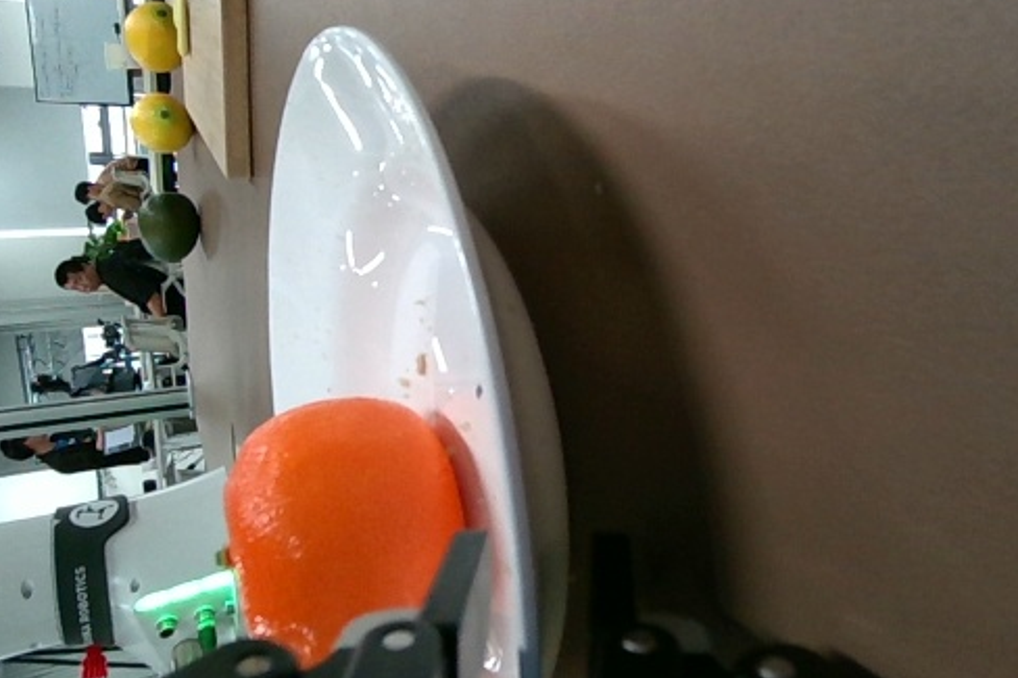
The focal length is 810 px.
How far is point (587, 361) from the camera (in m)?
0.16
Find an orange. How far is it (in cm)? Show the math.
Location: (345, 510)
Opposite edges: (229, 552), (459, 501)
Apparent span = sqrt((459 - 229)**2 + (552 - 501)**2) = 236 px
Actual span ~ 5.5 cm
Distance = focal length * actual span / apparent span = 810 * 5.5 / 236 = 18.9 cm
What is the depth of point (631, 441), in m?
0.15
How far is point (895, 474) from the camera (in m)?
0.10
